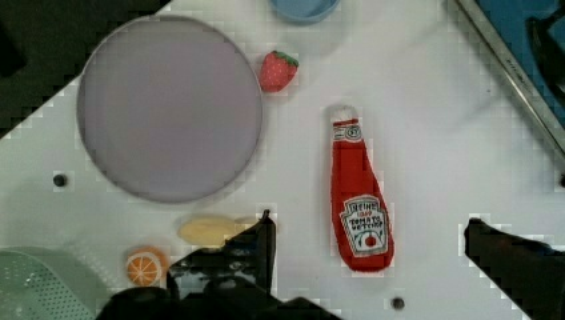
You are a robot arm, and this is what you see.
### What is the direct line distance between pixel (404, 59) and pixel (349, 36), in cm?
8.1 cm.

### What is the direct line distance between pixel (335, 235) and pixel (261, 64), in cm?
25.2 cm.

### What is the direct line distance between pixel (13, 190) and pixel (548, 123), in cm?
71.8 cm.

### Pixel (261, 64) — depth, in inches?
22.0 in.

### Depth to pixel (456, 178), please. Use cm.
56.4 cm.

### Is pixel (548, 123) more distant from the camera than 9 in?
Yes.

